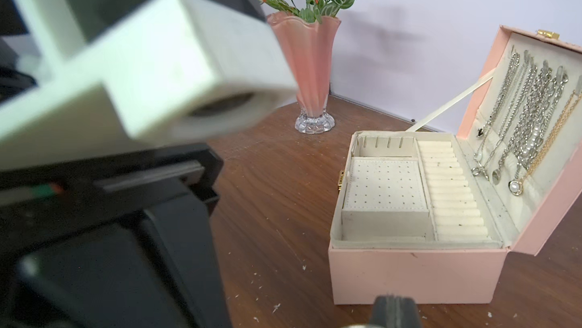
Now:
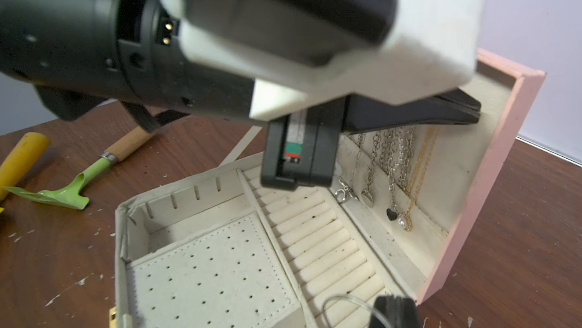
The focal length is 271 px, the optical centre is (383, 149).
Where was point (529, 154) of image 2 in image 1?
hidden
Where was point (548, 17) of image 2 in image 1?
hidden
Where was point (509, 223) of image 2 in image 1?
[560, 258]
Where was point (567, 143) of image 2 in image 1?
out of view
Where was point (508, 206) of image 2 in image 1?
[555, 240]
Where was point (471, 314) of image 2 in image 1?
out of view
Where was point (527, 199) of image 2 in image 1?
[574, 232]
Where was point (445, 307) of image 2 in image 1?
out of view
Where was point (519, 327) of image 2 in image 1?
out of view
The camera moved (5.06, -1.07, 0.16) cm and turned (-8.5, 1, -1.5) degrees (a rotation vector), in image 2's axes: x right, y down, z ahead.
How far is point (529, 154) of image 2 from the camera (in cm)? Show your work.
In image 1: hidden, so can't triangulate
Estimated depth ≈ 50.8 cm
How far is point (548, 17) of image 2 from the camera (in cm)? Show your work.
In image 1: hidden, so can't triangulate
Estimated depth ≈ 44.6 cm
